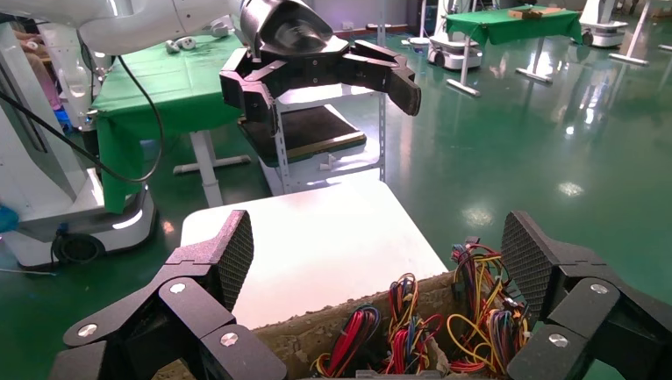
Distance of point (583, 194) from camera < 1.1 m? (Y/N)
N

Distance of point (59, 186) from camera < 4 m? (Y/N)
Y

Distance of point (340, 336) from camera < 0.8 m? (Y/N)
Y

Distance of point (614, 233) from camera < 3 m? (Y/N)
Y

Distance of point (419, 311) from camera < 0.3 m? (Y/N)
N

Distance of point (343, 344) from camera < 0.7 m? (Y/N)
Y

